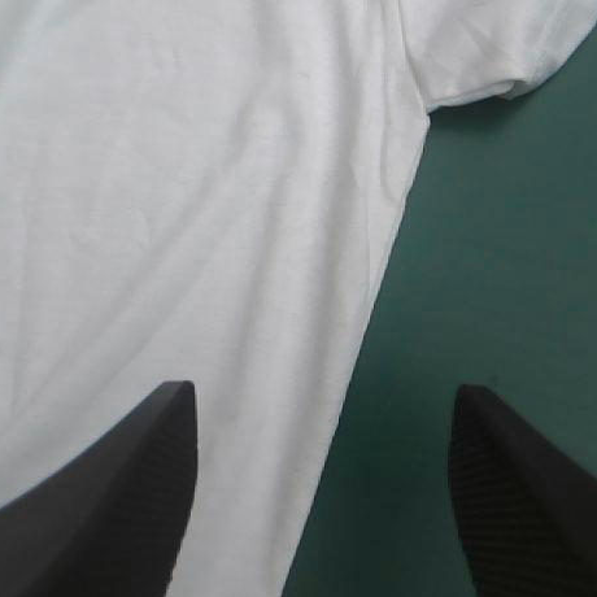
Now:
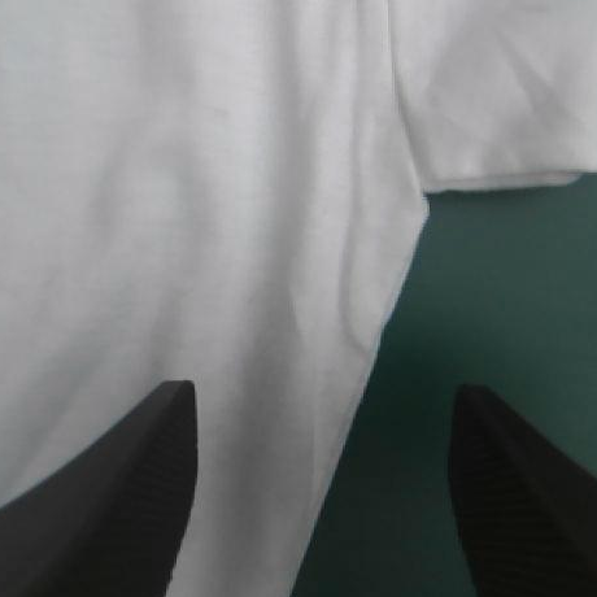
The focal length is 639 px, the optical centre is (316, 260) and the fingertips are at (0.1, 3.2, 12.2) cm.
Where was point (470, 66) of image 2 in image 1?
[447, 36]
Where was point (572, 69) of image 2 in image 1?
[500, 27]
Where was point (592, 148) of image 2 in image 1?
[515, 67]
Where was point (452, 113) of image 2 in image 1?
[439, 61]
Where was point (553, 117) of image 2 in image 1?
[493, 54]
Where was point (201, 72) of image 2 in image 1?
[294, 55]
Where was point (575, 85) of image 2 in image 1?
[502, 35]
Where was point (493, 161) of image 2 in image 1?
[464, 84]
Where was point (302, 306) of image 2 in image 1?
[358, 172]
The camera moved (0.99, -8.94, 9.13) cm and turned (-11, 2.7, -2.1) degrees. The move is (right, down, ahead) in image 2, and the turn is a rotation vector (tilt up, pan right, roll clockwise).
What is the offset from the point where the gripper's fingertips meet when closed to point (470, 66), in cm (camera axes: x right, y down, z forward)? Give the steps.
Same point in image 1: (447, 36)
Lens distortion: small
Without the rotation = (447, 36) rotated by (11, -2.7, 2.1) degrees = (437, -106)
Disparity in y = -106 - 66 = -172 px
Pixels from centre = -106 - 260 = -366 px
Depth = (focal length · move down - pixels from centre · move ahead) / disparity = (639 · (-8.94) - (-366) · 9.13) / (-172) = (-5712.66 - (-3341.58)) / (-172) = -2371.08 / (-172) = 13.8 cm
Right of the camera = (x - centre x) · depth / focal length = (470 - 316) · 13.8 / 639 = 3.3 cm
Down from the camera = (y - centre y) · depth / focal length = (66 - 260) · 13.8 / 639 = -4.2 cm
From the fingertips = (right, down, depth) - fingertips = (3.3, -4.2, 13.8) - (0.1, 3.2, 12.2) = (3.2, -7.4, 1.6) cm
Between the fingers? no
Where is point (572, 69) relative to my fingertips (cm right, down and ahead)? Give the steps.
Same point in image 1: (500, 27)
Lens distortion: small
Without the rotation = (500, 27) rotated by (11, -2.7, 2.1) degrees = (495, -113)
Disparity in y = -113 - 69 = -182 px
Pixels from centre = -113 - 260 = -373 px
Depth = (focal length · move down - pixels from centre · move ahead) / disparity = (639 · (-8.94) - (-373) · 9.13) / (-182) = (-5712.66 - (-3405.49)) / (-182) = -2307.17 / (-182) = 12.7 cm
Right of the camera = (x - centre x) · depth / focal length = (572 - 316) · 12.7 / 639 = 5.1 cm
Down from the camera = (y - centre y) · depth / focal length = (69 - 260) · 12.7 / 639 = -3.8 cm
From the fingertips = (right, down, depth) - fingertips = (5.1, -3.8, 12.7) - (0.1, 3.2, 12.2) = (5.0, -7.0, 0.5) cm
Between the fingers? no
